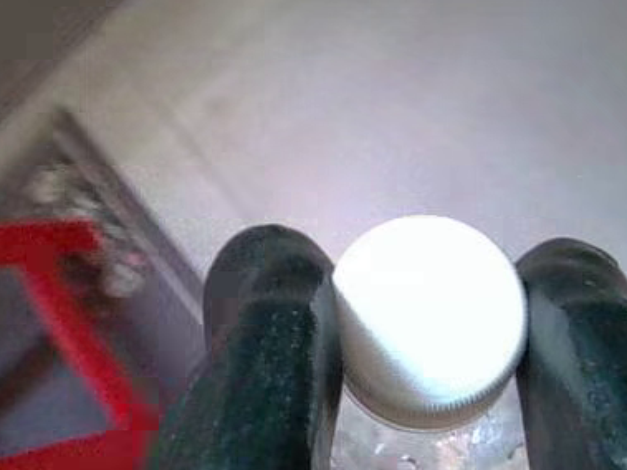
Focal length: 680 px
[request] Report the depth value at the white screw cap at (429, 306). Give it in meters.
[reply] 0.086 meters.
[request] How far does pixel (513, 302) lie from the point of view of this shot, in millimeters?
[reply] 85 millimeters.
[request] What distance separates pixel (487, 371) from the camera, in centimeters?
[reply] 8.3 centimeters.
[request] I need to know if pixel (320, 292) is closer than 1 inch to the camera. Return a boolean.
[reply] False
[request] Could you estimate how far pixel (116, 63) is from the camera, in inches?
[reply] 34.1 inches.
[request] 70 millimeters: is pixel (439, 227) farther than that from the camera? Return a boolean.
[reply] True
